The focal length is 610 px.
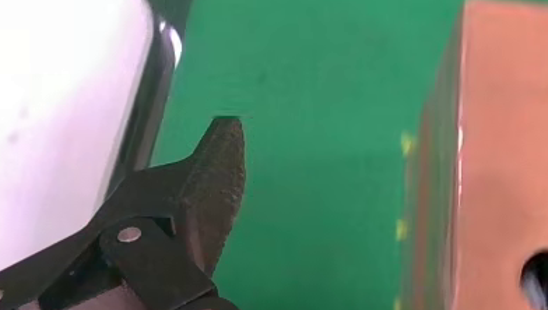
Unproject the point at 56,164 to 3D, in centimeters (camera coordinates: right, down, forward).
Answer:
(-27.2, 0.9, 86.2)

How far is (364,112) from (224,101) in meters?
0.103

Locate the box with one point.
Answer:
[534,222]

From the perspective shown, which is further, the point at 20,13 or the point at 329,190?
the point at 20,13

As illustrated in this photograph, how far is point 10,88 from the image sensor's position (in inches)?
35.34

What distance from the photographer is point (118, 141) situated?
0.880 m

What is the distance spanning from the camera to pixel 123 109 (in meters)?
0.872

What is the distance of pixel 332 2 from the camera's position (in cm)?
46.0

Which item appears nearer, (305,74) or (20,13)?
(305,74)

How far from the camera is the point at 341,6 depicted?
1.500 ft

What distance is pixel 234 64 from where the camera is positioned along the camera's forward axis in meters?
0.467

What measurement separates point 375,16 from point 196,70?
5.50 inches

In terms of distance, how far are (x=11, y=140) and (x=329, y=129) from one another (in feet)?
1.895

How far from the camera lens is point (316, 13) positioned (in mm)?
461

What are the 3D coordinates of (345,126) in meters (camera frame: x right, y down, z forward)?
(0.052, -0.021, 0.438)

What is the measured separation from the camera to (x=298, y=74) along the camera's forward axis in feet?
1.491

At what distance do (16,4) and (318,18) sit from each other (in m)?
0.618

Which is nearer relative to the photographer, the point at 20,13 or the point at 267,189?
the point at 267,189
